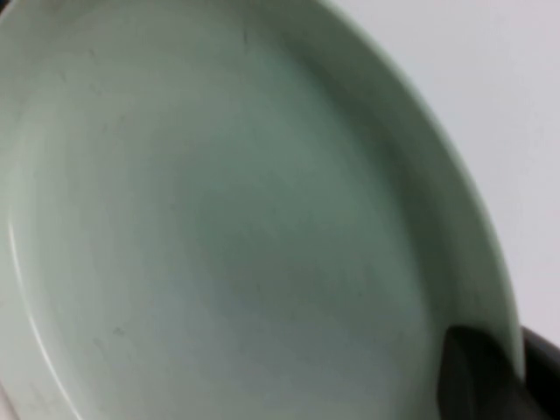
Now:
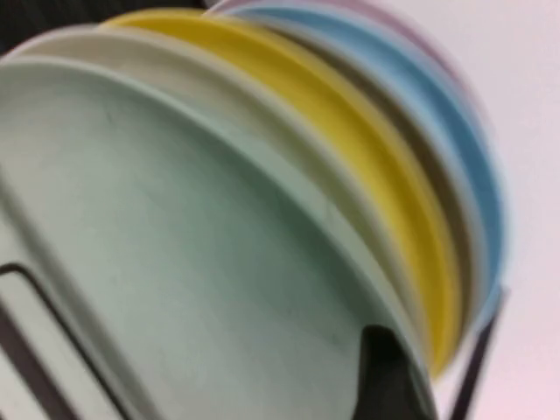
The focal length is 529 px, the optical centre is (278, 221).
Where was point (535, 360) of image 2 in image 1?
out of view
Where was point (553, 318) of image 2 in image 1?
out of view
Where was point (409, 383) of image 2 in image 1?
on the gripper
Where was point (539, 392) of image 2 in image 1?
out of view
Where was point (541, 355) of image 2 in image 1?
out of view
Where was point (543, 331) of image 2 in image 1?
out of view
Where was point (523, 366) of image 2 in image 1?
out of view
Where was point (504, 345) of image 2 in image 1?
out of view
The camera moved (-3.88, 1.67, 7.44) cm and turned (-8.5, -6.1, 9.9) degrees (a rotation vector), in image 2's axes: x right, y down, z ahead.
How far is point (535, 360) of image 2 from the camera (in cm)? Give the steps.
Same point in image 1: out of view, so can't triangulate
Depth: about 42.0 cm
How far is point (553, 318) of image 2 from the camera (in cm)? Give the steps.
Same point in image 1: out of view, so can't triangulate
Depth: about 39.7 cm
